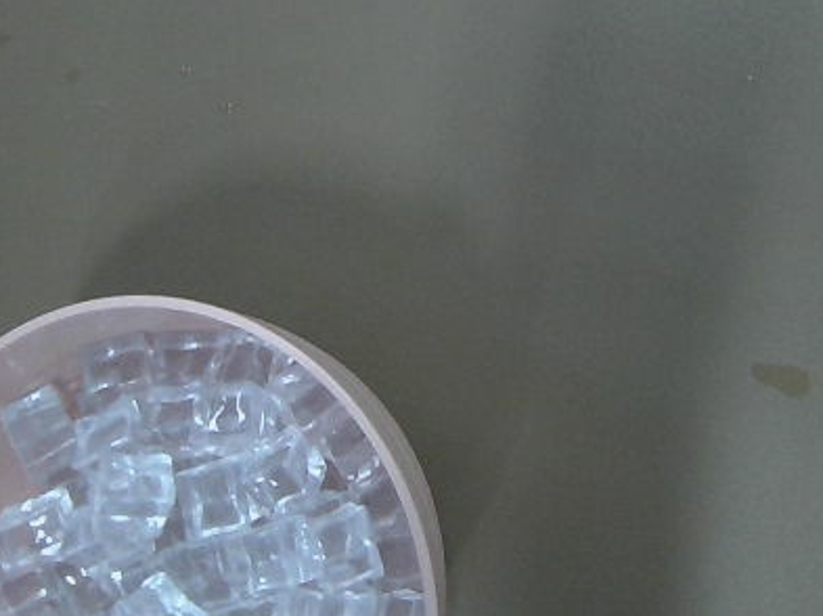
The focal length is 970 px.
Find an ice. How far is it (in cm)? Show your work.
Pixel: (38, 428)
Opposite edges: (23, 399), (62, 470)
Apparent span = √((62 − 23)² + (470 − 399)²) = 81 px
Physical span ≈ 3.0 cm
Depth = focal length × physical span ÷ apparent span = 970 × 3.0 ÷ 81 = 35.9 cm
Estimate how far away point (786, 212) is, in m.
0.37
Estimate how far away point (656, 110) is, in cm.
38.4
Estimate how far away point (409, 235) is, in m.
0.40
